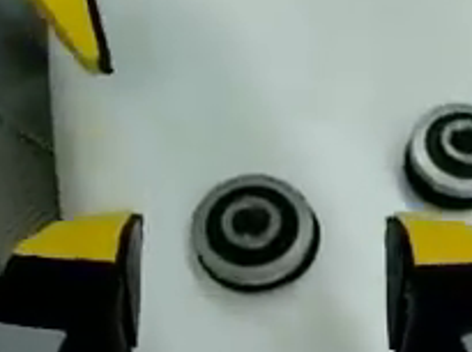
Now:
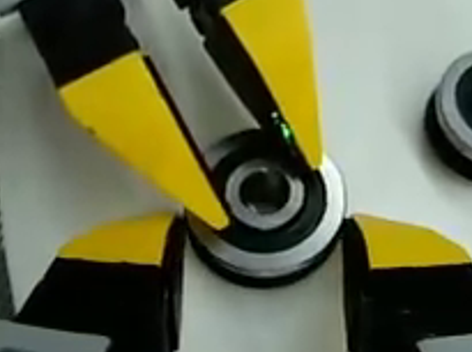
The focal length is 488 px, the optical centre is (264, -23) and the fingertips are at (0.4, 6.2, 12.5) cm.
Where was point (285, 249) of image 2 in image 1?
[269, 262]
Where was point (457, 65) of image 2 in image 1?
[426, 118]
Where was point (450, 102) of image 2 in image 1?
[420, 147]
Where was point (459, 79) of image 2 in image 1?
[428, 129]
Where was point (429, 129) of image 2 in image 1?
[406, 168]
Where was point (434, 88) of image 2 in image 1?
[409, 136]
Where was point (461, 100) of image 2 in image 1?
[430, 145]
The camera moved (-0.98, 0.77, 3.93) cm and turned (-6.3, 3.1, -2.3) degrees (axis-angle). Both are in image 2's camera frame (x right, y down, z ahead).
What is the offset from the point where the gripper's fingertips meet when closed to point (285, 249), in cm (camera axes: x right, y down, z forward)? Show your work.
Match in image 1: (269, 262)
Lens distortion: too large to triangulate
Depth ~ 10.6 cm
Right of the camera ~ 0.5 cm
Down from the camera ~ 6.7 cm
From the fingertips = (right, down, depth) - fingertips = (0.5, 6.7, 10.6) - (0.4, 6.2, 12.5) = (0.1, 0.5, -1.9) cm
Is that point where the fingertips would close? yes
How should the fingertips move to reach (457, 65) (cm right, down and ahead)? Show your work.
Match in image 1: (426, 118)
Lens distortion: large, but it has little effect on this depth
Corrected for the turn = (426, 118) rotated by (6.3, -3.1, 2.3) degrees = (389, 65)
Disparity in x = 389 - 457 = -68 px
Pixels from centre = 389 - 264 = 125 px
Depth = (focal length * move right - pixels from centre * move ahead) / disparity = (488 * (-0.98) - 125 * 3.93) / (-68) = (-478.24 - 491.25) / (-68) = -969.49 / (-68) = 14.3 cm
Right of the camera ~ 6.0 cm
Down from the camera ~ 2.8 cm
From the fingertips = (right, down, depth) - fingertips = (6.0, 2.8, 14.3) - (0.4, 6.2, 12.5) = (5.6, -3.4, 1.8) cm
Is that point where the fingertips would close? no
